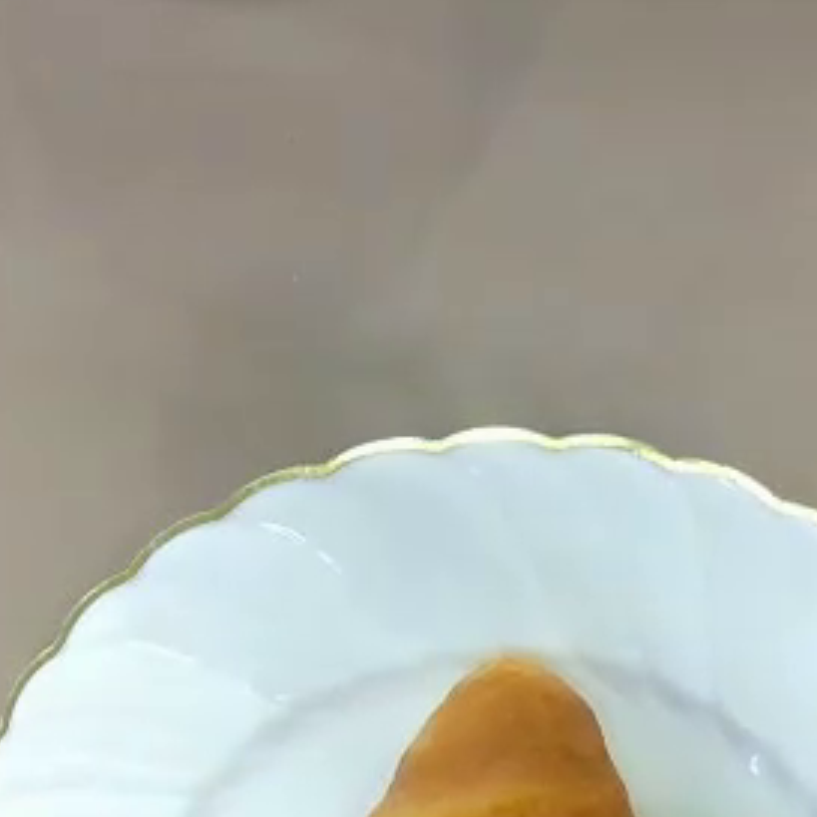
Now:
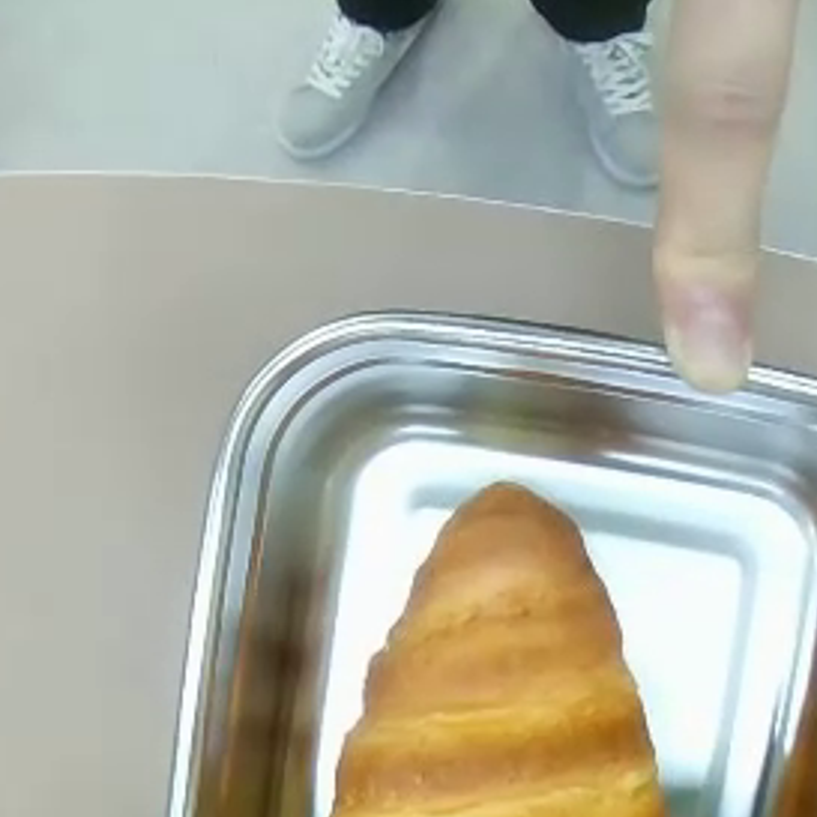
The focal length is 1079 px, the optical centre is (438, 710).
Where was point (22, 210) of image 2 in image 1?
out of view
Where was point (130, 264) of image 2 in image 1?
out of view
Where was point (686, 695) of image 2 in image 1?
out of view
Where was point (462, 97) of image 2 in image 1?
out of view
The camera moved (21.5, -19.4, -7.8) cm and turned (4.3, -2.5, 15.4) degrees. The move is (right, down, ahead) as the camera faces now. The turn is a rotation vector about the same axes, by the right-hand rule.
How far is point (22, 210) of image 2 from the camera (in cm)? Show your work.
Match in image 1: out of view, so can't triangulate
Depth ≈ 22.6 cm
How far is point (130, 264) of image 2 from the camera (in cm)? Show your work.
Match in image 1: out of view, so can't triangulate
Depth ≈ 22.6 cm
